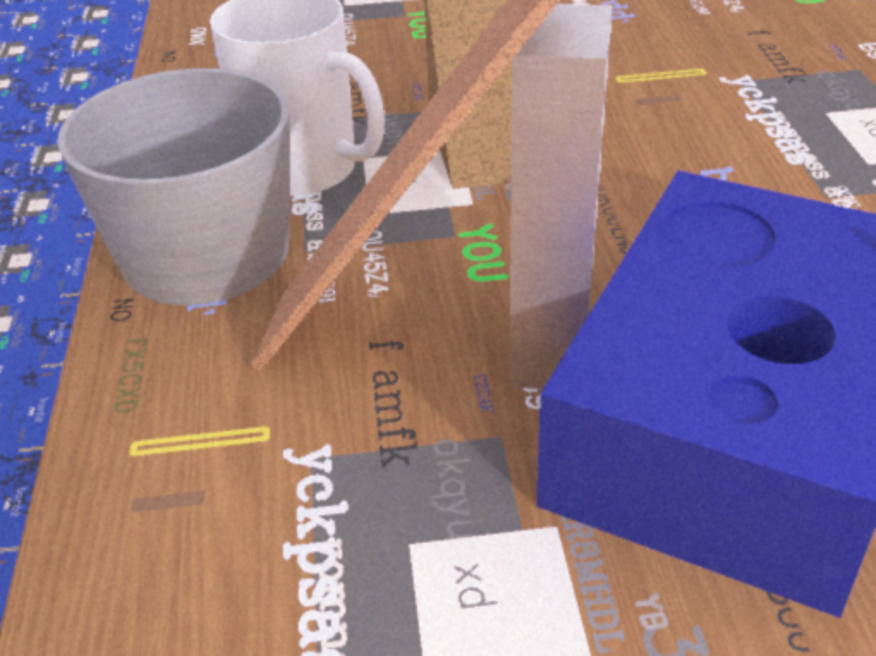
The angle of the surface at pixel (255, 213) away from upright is 8 deg.
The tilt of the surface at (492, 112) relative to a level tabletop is 52 deg.
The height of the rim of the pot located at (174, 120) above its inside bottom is 81 millimetres.
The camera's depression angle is 41 deg.
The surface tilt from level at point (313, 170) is 88 deg.
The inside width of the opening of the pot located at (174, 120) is 116 millimetres.
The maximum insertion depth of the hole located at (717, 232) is 3 millimetres.
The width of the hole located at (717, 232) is 53 millimetres.
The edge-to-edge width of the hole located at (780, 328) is 44 millimetres.
